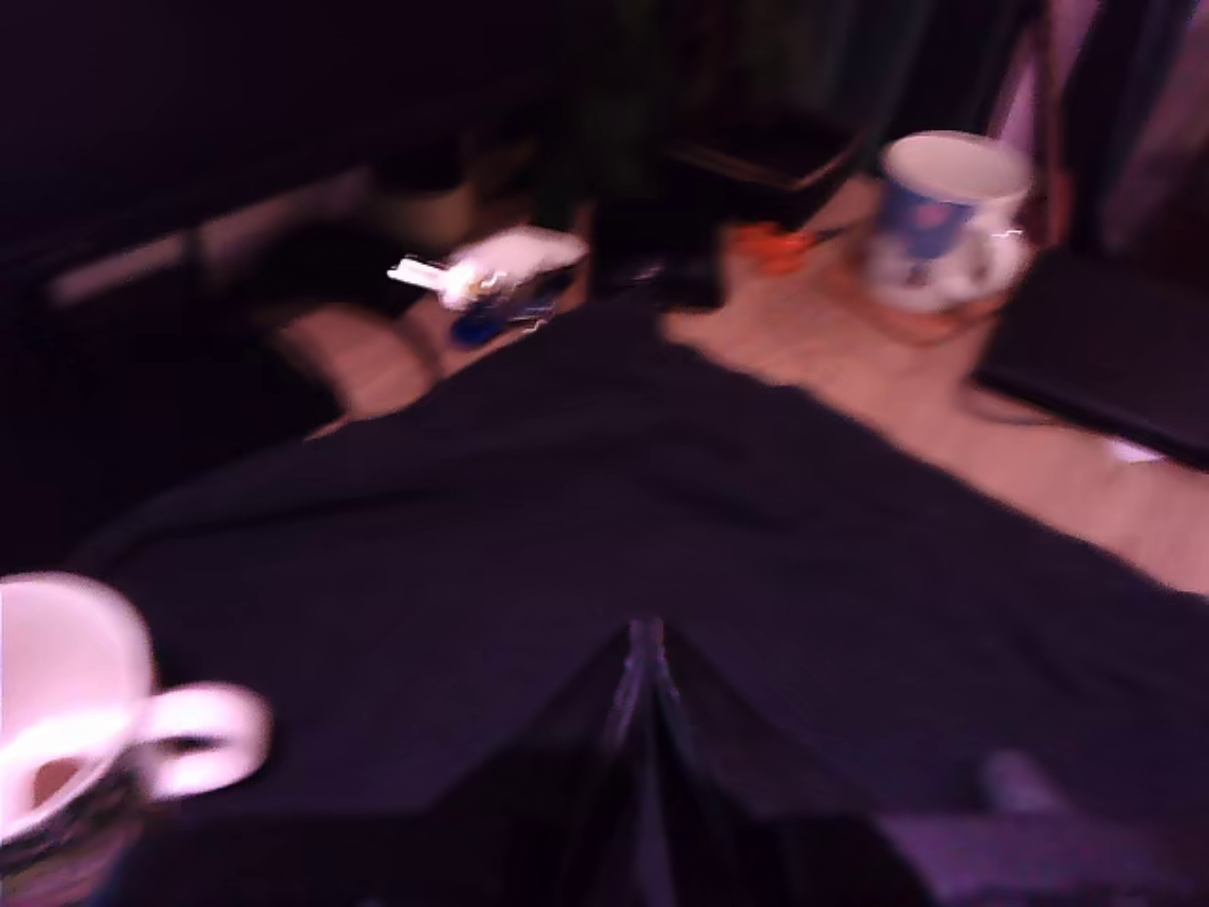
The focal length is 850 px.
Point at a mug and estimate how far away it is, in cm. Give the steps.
Location: (947, 246)
Endpoints: (945, 306), (950, 132)
Size in the image = √((950 − 945)² + (306 − 132)²) = 174 px
True size ≈ 10.7 cm
Distance = focal length × true size / size in the image = 850 × 10.7 / 174 = 52.3 cm
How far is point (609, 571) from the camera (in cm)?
37.4
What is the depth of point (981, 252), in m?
0.489
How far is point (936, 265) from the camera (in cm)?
50.6
